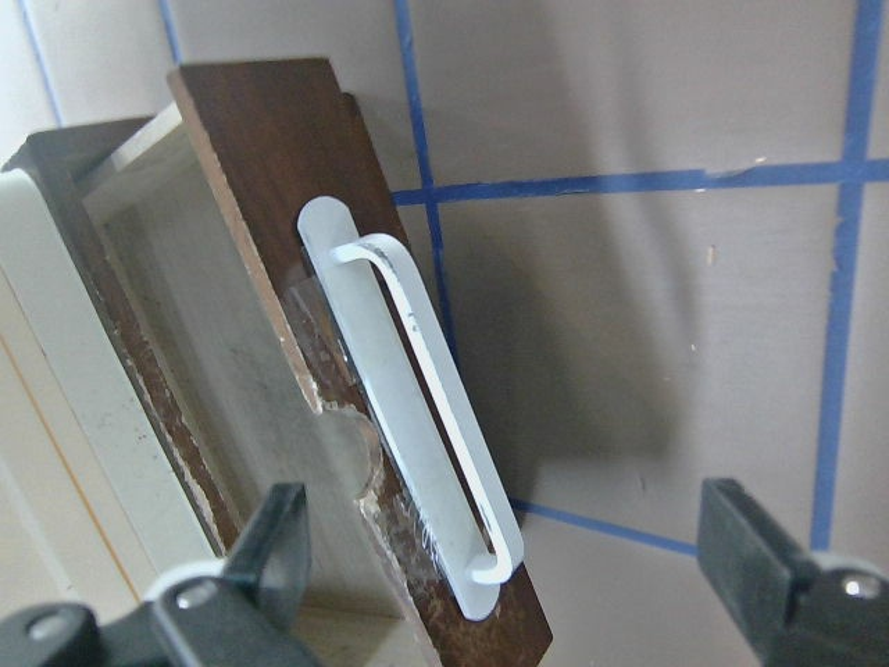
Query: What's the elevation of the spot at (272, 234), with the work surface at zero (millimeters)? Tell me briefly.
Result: It's 175 mm up.
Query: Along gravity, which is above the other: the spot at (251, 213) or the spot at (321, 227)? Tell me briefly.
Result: It's the spot at (251, 213).
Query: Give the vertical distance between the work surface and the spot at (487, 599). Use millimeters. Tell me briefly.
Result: Its height is 151 mm.
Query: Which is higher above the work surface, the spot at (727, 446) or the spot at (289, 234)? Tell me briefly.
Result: The spot at (289, 234) is higher.
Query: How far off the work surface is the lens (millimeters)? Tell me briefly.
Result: The camera is at 334 mm.
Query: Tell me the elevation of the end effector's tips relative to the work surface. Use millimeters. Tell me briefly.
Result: The tips are 227 mm up.
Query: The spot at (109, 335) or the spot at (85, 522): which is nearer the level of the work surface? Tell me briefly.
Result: The spot at (109, 335) is lower.
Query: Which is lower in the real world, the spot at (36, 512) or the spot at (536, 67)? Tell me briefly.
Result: The spot at (536, 67) is lower.
